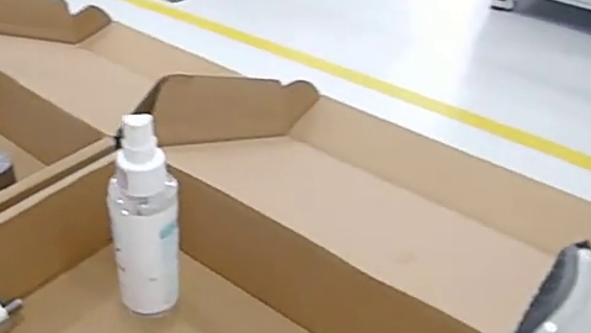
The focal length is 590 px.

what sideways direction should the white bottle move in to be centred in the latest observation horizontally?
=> right
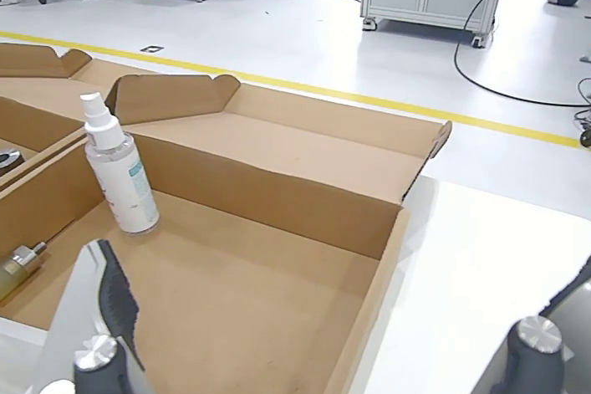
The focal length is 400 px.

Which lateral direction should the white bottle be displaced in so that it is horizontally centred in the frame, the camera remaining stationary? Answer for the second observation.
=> right
